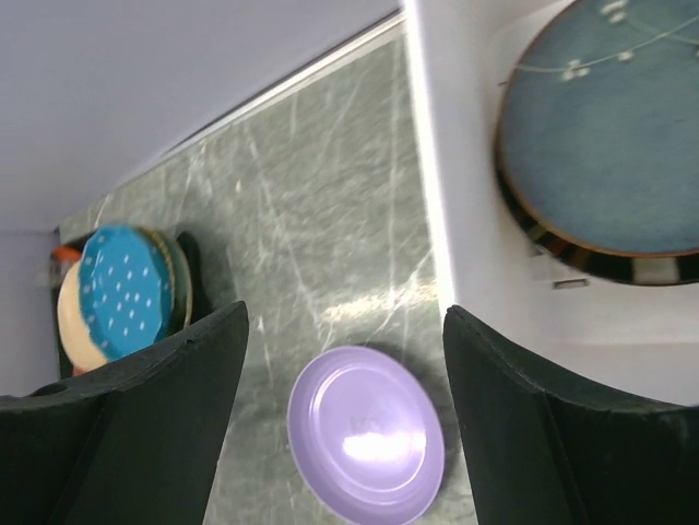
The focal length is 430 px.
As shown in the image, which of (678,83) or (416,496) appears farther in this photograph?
(416,496)

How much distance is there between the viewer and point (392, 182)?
485 mm

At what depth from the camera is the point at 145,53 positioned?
46.1 centimetres

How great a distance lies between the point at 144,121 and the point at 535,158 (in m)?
0.515

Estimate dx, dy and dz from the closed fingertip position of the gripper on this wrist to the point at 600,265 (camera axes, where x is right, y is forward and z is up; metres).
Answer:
(0.185, 0.167, 0.015)

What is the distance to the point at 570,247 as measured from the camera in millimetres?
326

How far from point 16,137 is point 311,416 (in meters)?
0.523

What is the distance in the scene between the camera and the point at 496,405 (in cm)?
8.9

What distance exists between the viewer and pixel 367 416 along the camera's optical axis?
1.618ft

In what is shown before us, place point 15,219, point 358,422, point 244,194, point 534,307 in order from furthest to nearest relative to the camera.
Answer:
point 15,219 → point 244,194 → point 358,422 → point 534,307

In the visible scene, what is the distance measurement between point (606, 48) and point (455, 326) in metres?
0.321

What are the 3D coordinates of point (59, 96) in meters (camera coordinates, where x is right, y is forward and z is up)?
(-0.349, 0.496, 0.191)

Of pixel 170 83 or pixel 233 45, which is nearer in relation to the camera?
pixel 233 45

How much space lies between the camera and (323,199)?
1.747 feet

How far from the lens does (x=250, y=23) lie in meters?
0.456

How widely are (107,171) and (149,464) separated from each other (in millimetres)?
748

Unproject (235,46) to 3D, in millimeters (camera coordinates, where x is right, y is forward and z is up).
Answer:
(-139, 486, 244)

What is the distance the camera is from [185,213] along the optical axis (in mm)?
665

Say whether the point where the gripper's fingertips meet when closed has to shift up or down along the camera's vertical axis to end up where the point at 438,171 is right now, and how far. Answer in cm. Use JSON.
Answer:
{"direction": "up", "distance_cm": 7.7}

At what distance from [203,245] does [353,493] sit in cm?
39.9

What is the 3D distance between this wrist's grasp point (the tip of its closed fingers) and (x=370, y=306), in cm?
35.1

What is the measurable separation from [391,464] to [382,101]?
0.411m

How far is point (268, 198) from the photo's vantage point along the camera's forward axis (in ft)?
1.901

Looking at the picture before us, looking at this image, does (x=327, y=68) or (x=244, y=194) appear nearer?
(x=327, y=68)

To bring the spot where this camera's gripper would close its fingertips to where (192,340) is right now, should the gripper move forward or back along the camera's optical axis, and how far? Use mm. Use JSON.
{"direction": "back", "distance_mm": 45}

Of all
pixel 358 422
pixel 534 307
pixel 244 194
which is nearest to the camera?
pixel 534 307

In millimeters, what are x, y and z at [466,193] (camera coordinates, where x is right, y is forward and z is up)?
(82, 320, 50)
